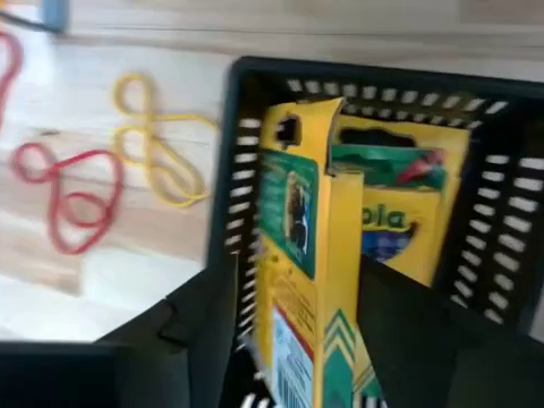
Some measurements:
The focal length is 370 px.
| distance between the black basket at pixel [543, 147] and the crayon box at pixel [307, 261] | 9 cm |
| distance camera to the surface at [535, 329] | 17 cm |
| direct distance the surface at [139, 24]–the surface at [247, 23] | 6 cm |
| farther from viewpoint the surface at [184, 107] vs the surface at [303, 283] | the surface at [184, 107] |
| nearest to cam (the crayon box at pixel [307, 261]|the surface at [139, 24]) | the crayon box at pixel [307, 261] |
